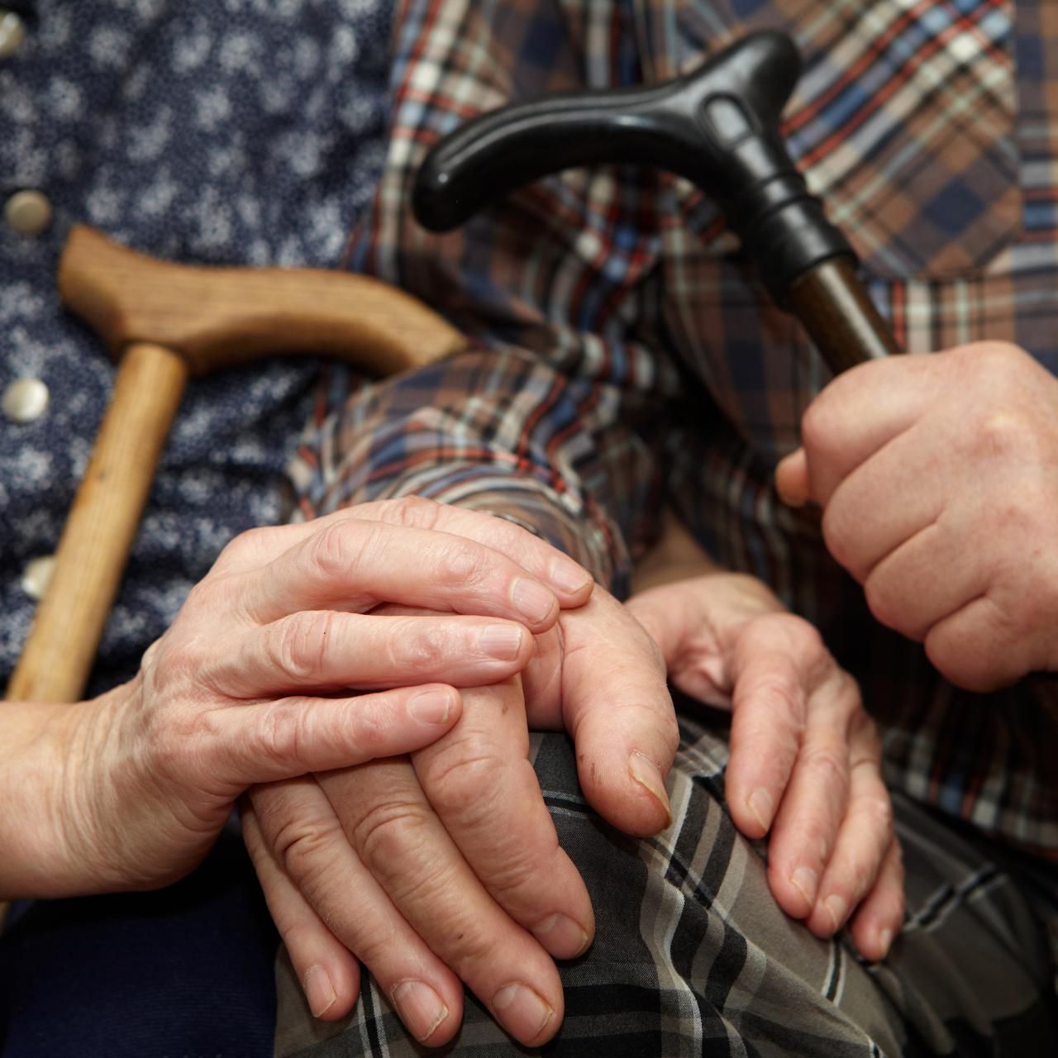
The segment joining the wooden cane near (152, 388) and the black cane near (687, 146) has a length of 188 mm.
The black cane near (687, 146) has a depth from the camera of 492 mm.
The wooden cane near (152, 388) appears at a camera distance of 521 mm.
